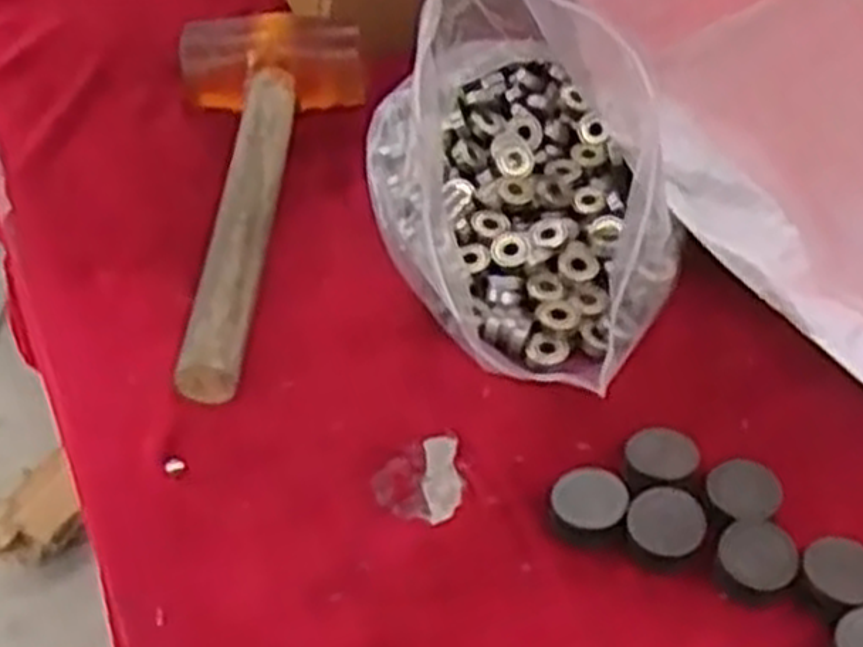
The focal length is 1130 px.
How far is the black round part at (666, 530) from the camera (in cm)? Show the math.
Endpoints: (625, 524), (708, 524)
Actual size: about 3.5 cm
Apparent size = 708 - 625 = 83 px
Distance from the camera = focal length * actual size / apparent size = 1130 * 3.5 / 83 = 47.7 cm
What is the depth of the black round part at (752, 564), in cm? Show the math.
Endpoints: (715, 559), (799, 559)
Actual size: about 3.6 cm
Apparent size = 799 - 715 = 84 px
Distance from the camera = focal length * actual size / apparent size = 1130 * 3.6 / 84 = 48.4 cm
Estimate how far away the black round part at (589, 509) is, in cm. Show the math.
Endpoints: (547, 503), (629, 503)
Actual size: about 3.6 cm
Apparent size = 629 - 547 = 82 px
Distance from the camera = focal length * actual size / apparent size = 1130 * 3.6 / 82 = 49.6 cm
